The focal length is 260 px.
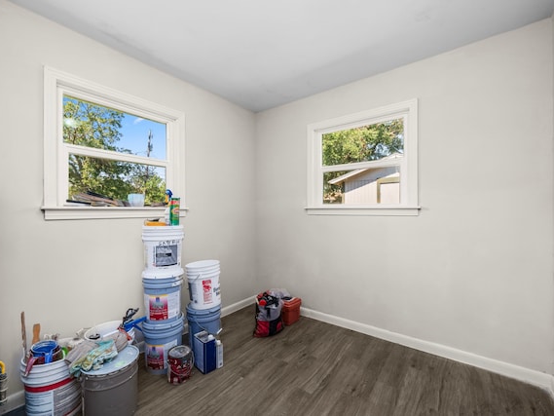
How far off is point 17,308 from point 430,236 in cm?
327

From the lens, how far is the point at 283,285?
3.38 meters

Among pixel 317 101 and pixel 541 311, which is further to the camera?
pixel 317 101

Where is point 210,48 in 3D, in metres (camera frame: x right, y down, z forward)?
(-0.58, -1.39, 2.21)

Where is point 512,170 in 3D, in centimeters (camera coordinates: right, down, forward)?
(183, -30, 209)

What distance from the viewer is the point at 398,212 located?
256cm

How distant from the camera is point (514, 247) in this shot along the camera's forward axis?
82.1 inches

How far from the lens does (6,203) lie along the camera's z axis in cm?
164

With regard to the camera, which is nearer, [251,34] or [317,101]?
[251,34]

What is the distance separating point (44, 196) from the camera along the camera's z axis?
1797 millimetres

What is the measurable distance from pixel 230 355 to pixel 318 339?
900 mm

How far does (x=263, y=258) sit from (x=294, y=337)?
118cm

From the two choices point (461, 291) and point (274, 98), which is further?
point (274, 98)

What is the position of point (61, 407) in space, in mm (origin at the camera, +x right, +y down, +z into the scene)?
(-1331, 1232, 1536)

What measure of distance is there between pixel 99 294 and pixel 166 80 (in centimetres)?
211

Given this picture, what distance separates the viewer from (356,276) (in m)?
2.83

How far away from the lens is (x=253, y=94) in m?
3.12

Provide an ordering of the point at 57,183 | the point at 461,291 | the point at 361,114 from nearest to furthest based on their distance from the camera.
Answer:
the point at 57,183, the point at 461,291, the point at 361,114

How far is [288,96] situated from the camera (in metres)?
3.19

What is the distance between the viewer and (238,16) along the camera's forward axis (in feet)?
6.10

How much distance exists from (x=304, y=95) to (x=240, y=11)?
4.87ft

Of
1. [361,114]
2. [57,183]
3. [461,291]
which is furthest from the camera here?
[361,114]

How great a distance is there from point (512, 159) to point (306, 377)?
7.71 feet
